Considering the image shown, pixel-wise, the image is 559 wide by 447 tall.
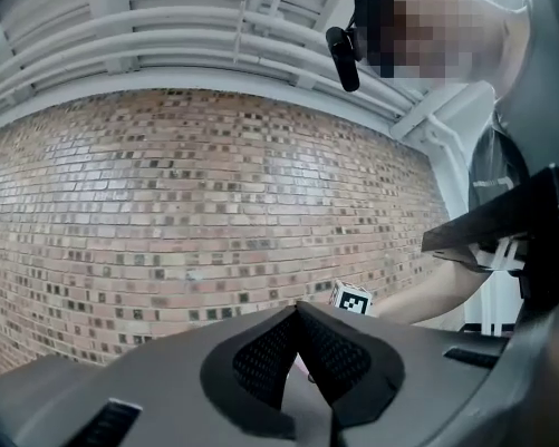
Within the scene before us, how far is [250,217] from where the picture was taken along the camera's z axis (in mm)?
843

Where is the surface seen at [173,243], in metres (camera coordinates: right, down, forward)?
(-0.485, 0.093, 0.713)

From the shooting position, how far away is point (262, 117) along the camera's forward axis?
1039mm

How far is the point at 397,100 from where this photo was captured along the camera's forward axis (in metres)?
1.184

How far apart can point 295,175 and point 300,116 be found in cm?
56.3

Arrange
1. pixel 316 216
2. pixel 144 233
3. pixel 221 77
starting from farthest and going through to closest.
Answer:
pixel 221 77 > pixel 316 216 > pixel 144 233

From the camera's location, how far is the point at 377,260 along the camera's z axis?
0.993 meters

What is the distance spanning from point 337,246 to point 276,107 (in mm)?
1084

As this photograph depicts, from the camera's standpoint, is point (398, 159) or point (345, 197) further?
point (398, 159)

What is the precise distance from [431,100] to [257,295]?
7.185 feet

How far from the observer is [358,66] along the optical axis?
1013 mm

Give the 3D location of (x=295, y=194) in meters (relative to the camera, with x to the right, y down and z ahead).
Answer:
(0.088, -0.167, 0.948)

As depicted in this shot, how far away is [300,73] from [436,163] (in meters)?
2.062

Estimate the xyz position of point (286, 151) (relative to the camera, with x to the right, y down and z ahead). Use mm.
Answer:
(37, -462, 1014)

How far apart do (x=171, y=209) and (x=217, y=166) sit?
0.320m

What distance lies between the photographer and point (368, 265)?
96.2 centimetres

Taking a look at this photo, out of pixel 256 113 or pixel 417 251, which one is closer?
pixel 256 113

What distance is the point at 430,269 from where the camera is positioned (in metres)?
1.143

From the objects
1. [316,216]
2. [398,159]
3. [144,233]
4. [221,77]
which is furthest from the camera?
[398,159]

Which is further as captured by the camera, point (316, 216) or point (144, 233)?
point (316, 216)

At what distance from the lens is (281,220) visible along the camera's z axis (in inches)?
34.84

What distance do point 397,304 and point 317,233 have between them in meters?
0.680

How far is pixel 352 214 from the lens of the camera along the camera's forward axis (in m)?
1.025
